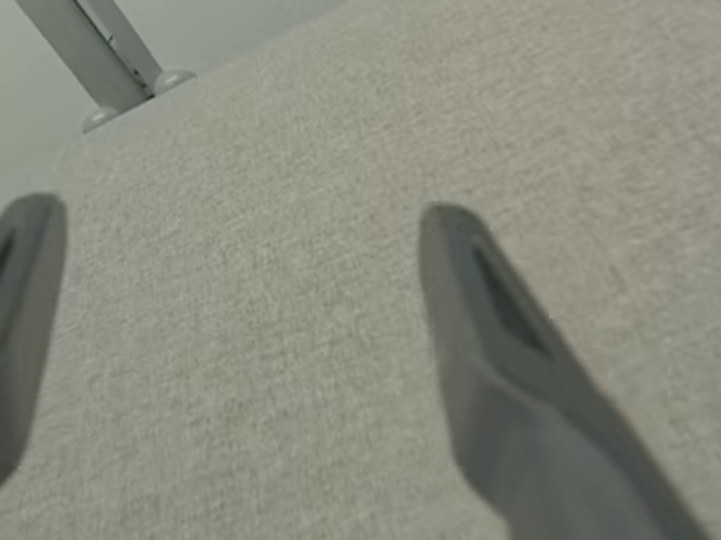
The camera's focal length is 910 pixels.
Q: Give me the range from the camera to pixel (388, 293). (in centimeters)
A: 24.6 centimeters
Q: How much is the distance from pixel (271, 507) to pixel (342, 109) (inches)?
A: 6.2 inches
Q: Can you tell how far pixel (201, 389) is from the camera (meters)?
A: 0.251 meters
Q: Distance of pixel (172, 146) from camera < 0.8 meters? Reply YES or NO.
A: YES
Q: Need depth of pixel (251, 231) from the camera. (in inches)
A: 11.5 inches
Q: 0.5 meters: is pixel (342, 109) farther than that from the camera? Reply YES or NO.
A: NO
